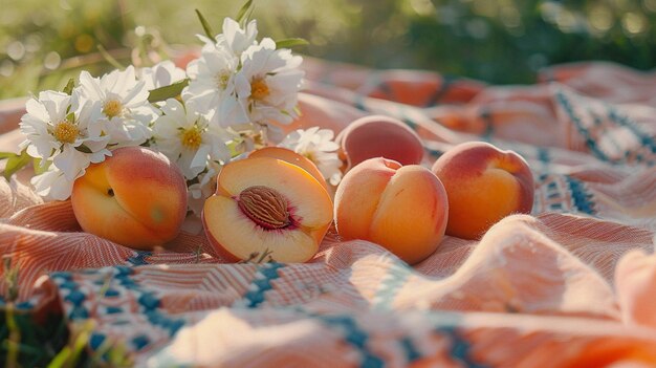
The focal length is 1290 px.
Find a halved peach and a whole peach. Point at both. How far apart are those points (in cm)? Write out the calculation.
Halved peach: pixel (267, 212), depth ~ 72.1 cm
Whole peach: pixel (131, 198), depth ~ 72.6 cm
Offset in the image plane ~ 7.7 cm
Depth offset = 72.6 - 72.1 = 0.5 cm
Total distance = sqrt(offset in the image plane**2 + depth offset**2) = sqrt(7.7**2 + 0.5**2) = 7.7 cm
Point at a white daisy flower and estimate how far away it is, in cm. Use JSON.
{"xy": [64, 132], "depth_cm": 72.3}
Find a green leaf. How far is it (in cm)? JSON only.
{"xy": [167, 91], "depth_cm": 78.6}
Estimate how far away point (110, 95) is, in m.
0.749
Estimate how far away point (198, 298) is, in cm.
64.1
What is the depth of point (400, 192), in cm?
71.9
